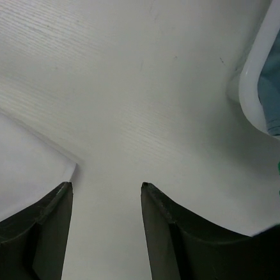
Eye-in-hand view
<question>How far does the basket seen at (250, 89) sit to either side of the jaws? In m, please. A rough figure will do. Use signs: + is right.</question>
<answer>0.11</answer>
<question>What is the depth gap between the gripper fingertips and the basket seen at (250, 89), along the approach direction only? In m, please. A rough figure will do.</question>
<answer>0.08</answer>
